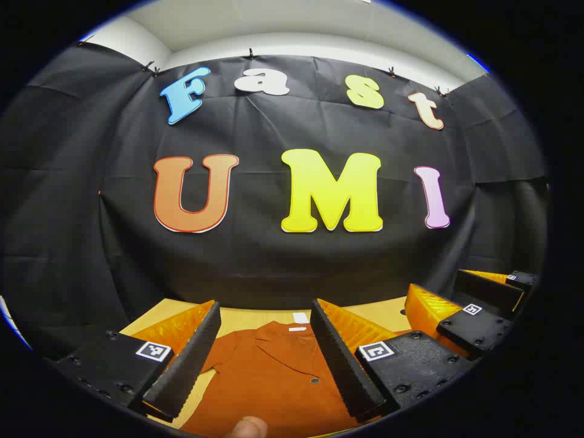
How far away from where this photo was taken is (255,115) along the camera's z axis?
0.57m

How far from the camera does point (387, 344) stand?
2.30 inches

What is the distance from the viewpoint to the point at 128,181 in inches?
20.57

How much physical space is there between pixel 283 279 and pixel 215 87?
85.9 centimetres

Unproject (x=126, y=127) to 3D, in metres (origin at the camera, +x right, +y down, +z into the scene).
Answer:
(-0.670, -0.448, 0.499)

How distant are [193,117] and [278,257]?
0.65m

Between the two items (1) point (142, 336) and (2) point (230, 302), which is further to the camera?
(2) point (230, 302)

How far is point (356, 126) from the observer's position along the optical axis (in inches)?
24.57

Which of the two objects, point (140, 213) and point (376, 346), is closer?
point (376, 346)

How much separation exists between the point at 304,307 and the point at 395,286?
359mm

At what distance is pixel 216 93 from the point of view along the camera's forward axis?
1.843 feet

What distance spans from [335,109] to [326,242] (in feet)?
1.80

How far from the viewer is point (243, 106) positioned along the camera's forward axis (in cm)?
56.4

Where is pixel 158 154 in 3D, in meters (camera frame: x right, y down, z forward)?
(-0.471, -0.268, 0.542)

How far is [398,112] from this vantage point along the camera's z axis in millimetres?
626

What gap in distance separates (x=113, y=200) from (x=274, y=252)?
66.3 cm

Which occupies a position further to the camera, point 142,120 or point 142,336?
point 142,120

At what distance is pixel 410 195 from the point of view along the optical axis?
0.62m

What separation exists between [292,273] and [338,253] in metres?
0.17

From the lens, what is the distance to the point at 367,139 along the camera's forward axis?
627 mm

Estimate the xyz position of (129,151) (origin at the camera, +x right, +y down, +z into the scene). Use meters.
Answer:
(-0.631, -0.312, 0.523)
